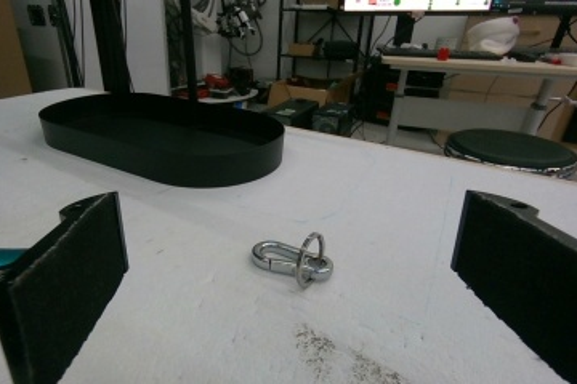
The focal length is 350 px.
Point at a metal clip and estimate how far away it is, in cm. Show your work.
Position in the image: (300, 264)
Edge pixels: (262, 268), (326, 256)
Span in the image = sqrt((326 - 262)^2 + (268 - 256)^2) = 65 px
True span ≈ 3.8 cm
Distance = focal length * true span / span in the image = 350 * 3.8 / 65 = 20.5 cm
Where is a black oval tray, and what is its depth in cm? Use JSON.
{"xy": [180, 141], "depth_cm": 39.3}
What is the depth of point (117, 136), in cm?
40.5
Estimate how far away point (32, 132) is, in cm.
42.3
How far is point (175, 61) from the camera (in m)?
2.87
